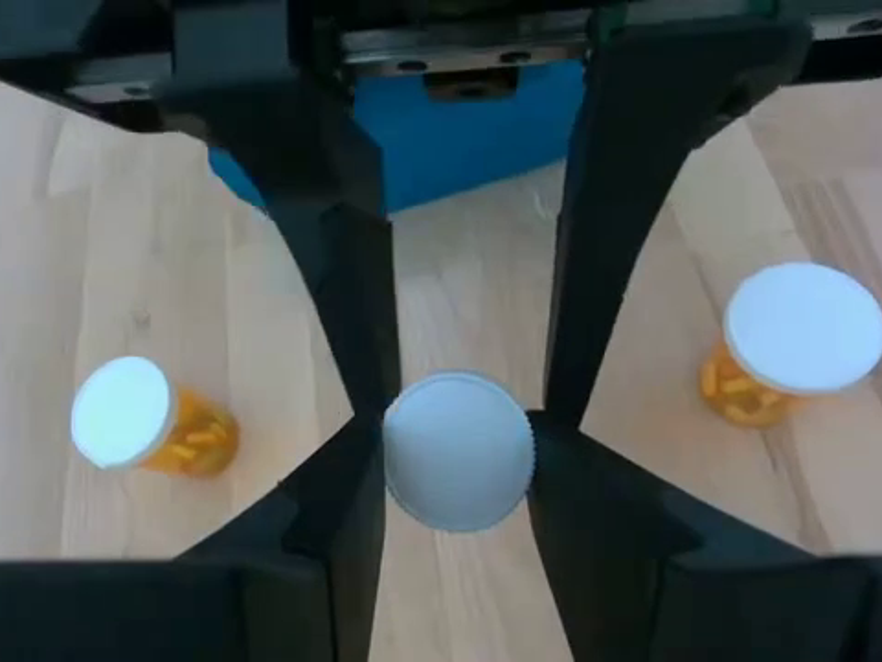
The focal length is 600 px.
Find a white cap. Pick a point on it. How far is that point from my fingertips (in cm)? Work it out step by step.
Where the fingertips would meet: at (459, 441), depth ≈ 11.0 cm
White cap: at (805, 319), depth ≈ 19.2 cm
Ahead = object depth - fingertip depth = 19.2 - 11.0 = 8.2 cm
Right of the fingertips ≈ 12.1 cm
Down from the fingertips ≈ -2.5 cm
Total distance = sqrt(ahead^2 + right^2 + down^2) = sqrt(8.2^2 + 12.1^2 + (-2.5)^2) = 14.8 cm
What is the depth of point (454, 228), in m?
0.310
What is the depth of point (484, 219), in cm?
30.8
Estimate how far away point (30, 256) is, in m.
0.374
